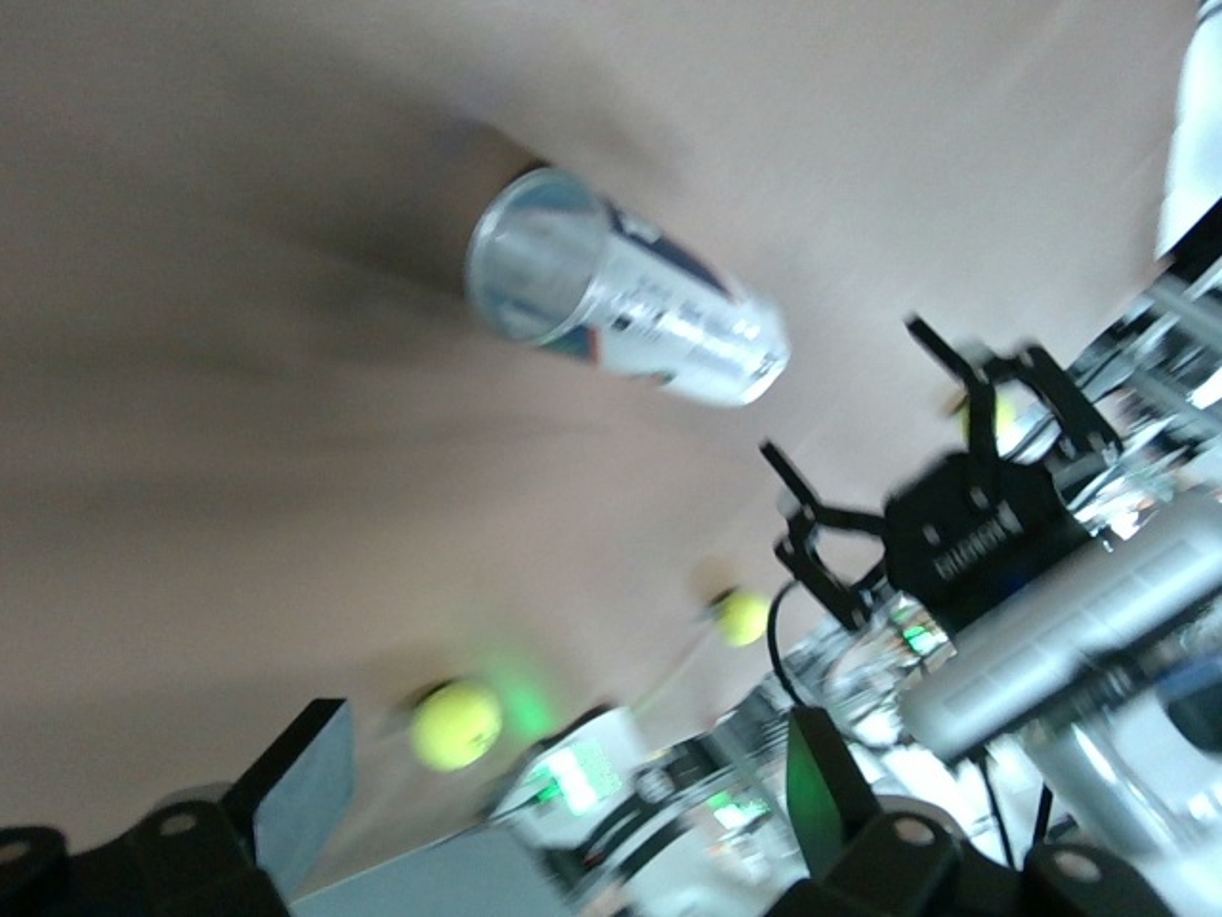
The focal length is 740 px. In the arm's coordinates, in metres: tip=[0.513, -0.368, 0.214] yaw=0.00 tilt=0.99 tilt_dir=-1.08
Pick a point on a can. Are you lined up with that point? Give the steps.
Can: pixel (569, 276)
Spot straight below the gripper: (233, 257)
Offset right in the image ≈ 0.113 m
Offset up in the image ≈ -0.031 m
Image right, in the arm's axes = (cos(yaw), sin(yaw)) = (cos(0.00), sin(0.00)) = (1.000, 0.000)
Image up, in the arm's axes = (-sin(yaw), cos(yaw)) = (0.000, 1.000)
Move = offset right · image right + offset up · image up = 0.113 · (1.000, 0.000) + (-0.031) · (0.000, 1.000) = (0.113, -0.031) m
New position = tip + move = (0.513, -0.368) + (0.113, -0.031) = (0.626, -0.399) m
Length of the move = √(0.113² + (-0.031)²) = 0.117 m
Lined up (within 0.02 m)? 0.117 ≥ 0.02, so no
